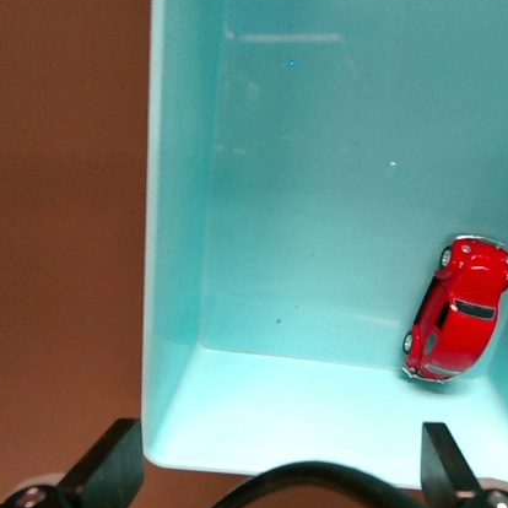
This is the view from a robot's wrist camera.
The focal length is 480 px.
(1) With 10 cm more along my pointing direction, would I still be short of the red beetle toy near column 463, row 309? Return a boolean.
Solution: true
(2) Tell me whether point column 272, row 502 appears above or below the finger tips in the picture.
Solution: below
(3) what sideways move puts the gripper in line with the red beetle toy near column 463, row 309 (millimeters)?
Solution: 104 mm to the right
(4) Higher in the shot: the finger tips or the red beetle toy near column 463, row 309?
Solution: the red beetle toy near column 463, row 309
